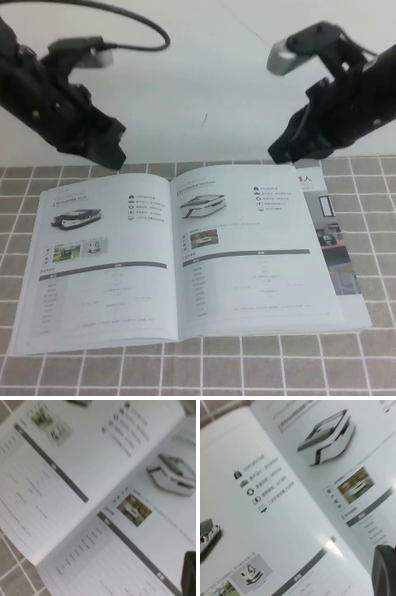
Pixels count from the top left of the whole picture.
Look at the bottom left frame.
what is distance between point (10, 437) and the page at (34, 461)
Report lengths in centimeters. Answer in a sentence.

A string stretched from point (10, 437) to the page at (34, 461) would measure 7.2cm.

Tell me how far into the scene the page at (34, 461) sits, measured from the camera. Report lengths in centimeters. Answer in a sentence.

From the viewpoint of this photo, the page at (34, 461) is 36.0cm away.

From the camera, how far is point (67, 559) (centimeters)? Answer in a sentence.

The distance between the lens and point (67, 559) is 32.1cm.

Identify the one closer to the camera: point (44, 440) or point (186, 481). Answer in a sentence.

Looking at point (44, 440) and point (186, 481), what sits nearer the lens is point (186, 481).

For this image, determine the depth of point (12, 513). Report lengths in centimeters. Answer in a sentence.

In camera coordinates, point (12, 513) has a depth of 35.0cm.

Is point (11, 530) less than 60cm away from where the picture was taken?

Yep.

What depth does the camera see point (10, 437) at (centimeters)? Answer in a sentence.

In camera coordinates, point (10, 437) has a depth of 39.7cm.

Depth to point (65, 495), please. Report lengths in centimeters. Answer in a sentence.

Relative to the camera, point (65, 495) sits at a depth of 33.7cm.

